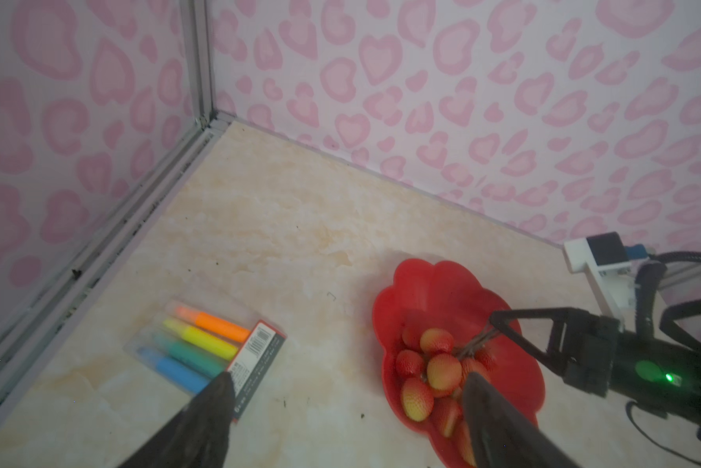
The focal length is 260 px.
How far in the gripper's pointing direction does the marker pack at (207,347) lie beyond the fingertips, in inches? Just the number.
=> 5.9
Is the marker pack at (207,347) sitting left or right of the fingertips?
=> left
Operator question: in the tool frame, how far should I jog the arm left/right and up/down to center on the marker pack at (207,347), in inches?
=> left: 5.9 / down: 5.7
